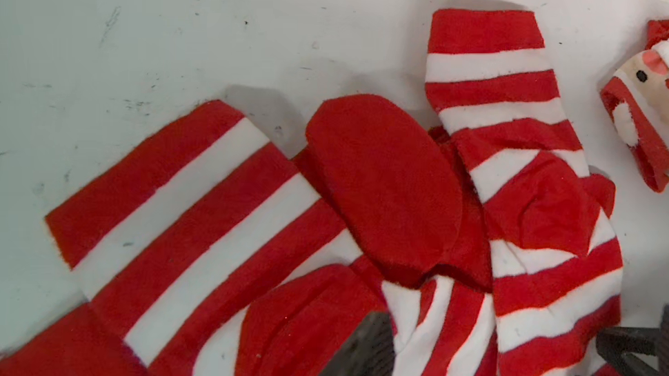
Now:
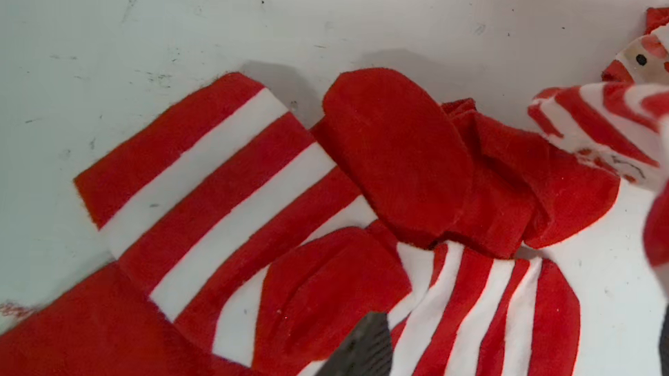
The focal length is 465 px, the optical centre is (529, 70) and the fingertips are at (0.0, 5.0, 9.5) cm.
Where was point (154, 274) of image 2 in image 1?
[128, 316]
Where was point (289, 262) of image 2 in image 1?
[269, 302]
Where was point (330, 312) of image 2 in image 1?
[312, 355]
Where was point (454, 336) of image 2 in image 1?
[443, 374]
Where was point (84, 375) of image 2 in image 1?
out of view
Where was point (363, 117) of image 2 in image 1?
[348, 147]
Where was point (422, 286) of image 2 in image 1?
[408, 326]
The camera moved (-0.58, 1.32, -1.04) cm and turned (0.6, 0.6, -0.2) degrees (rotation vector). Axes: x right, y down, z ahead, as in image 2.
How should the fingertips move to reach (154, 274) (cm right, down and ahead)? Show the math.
Match in image 1: (128, 316)
Lens distortion: small
Without the rotation = (128, 316) rotated by (-0.6, -0.6, 0.2) degrees = (116, 323)
Disparity in y = 323 - 274 = 49 px
Pixels from centre = 323 - 70 = 253 px
Depth = (focal length × move down - pixels from centre × move ahead) / disparity = (465 × 1.32 - 253 × (-1.04)) / 49 = (613.8 - (-263.12)) / 49 = 876.92 / 49 = 17.9 cm
Right of the camera ≈ -14.5 cm
Down from the camera ≈ 7.4 cm
Offset = (right, down, depth) - fingertips = (-14.5, 7.4, 17.9) - (0.0, 5.0, 9.5) = (-14.5, 2.4, 8.4) cm
Between the fingers? no
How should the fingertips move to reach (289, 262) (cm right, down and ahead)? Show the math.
Match in image 1: (269, 302)
Lens distortion: small
Without the rotation = (269, 302) rotated by (-0.6, -0.6, 0.2) degrees = (260, 309)
Disparity in y = 309 - 262 = 47 px
Pixels from centre = 309 - 70 = 239 px
Depth = (focal length × move down - pixels from centre × move ahead) / disparity = (465 × 1.32 - 239 × (-1.04)) / 47 = (613.8 - (-248.56)) / 47 = 862.36 / 47 = 18.3 cm
Right of the camera ≈ -9.4 cm
Down from the camera ≈ 7.1 cm
Offset = (right, down, depth) - fingertips = (-9.4, 7.1, 18.3) - (0.0, 5.0, 9.5) = (-9.4, 2.1, 8.8) cm
Between the fingers? no
